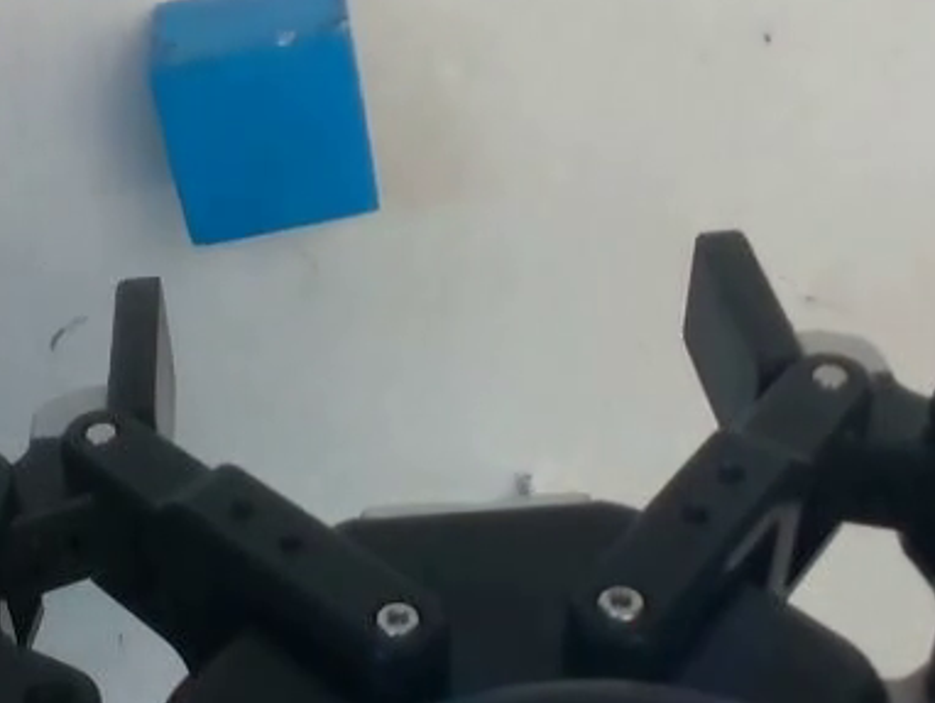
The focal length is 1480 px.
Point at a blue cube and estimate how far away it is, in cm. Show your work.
Location: (263, 104)
Edges: (160, 128), (359, 86)
Size in pixels = sqrt((359 - 160)^2 + (128 - 86)^2) = 203 px
Real size ≈ 4.9 cm
Distance = focal length * real size / size in pixels = 1480 * 4.9 / 203 = 35.7 cm
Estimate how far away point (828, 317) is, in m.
0.455
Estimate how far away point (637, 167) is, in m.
0.427
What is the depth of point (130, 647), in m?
0.538
